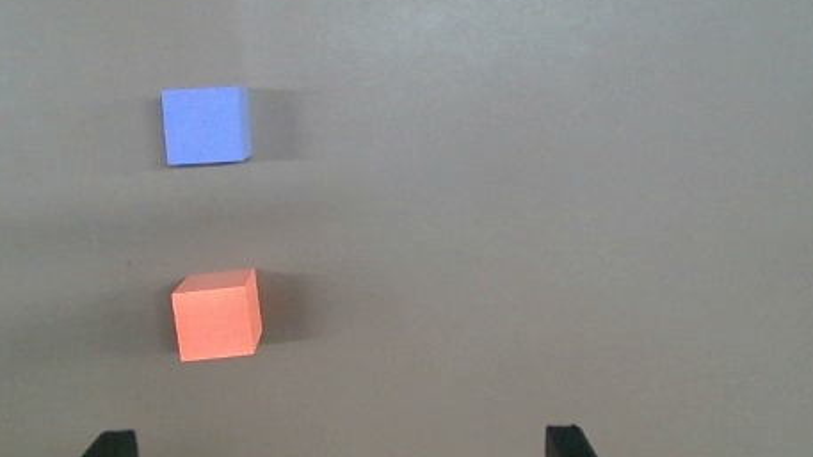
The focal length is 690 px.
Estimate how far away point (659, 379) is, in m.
0.67
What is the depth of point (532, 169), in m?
0.64
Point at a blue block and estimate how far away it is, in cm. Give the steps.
Position in the image: (203, 120)
Edge pixels: (165, 128), (248, 124)
Span in the image = sqrt((248 - 165)**2 + (128 - 124)**2) = 83 px
True span ~ 6.7 cm
Depth = focal length * true span / span in the image = 690 * 6.7 / 83 = 55.7 cm
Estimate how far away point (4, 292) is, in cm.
62.8
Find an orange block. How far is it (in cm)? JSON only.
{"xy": [216, 303], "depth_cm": 57.7}
